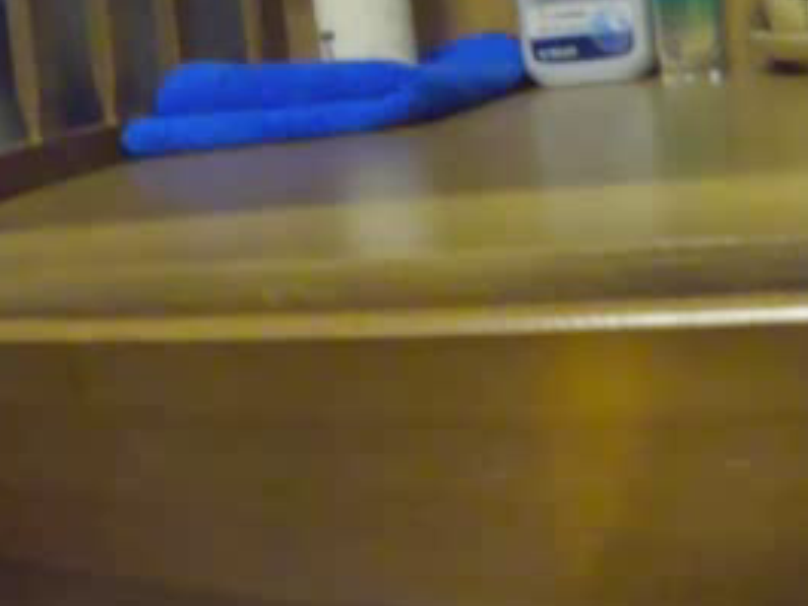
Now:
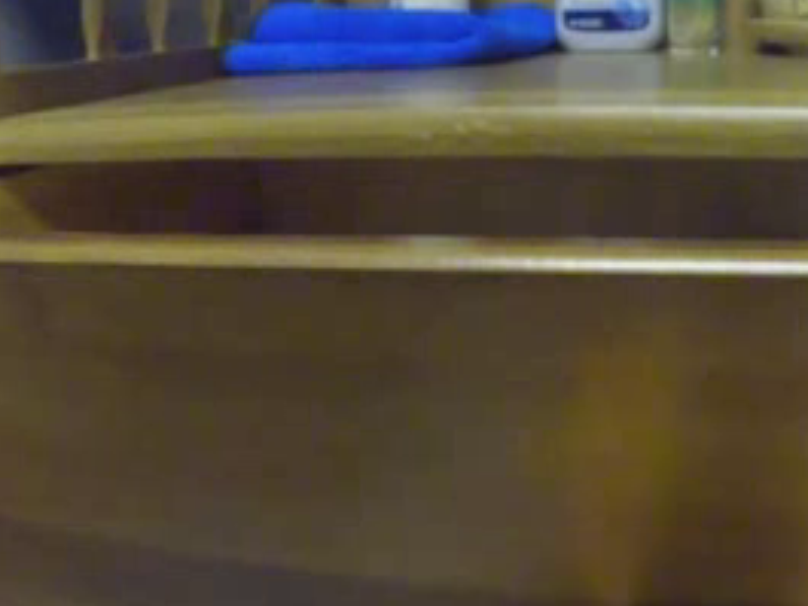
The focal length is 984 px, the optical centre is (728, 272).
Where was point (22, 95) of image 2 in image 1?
out of view
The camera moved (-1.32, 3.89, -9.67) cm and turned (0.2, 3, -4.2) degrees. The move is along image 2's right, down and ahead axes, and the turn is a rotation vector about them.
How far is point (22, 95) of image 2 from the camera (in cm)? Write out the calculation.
In image 1: out of view, so can't triangulate
Depth ≈ 28.3 cm
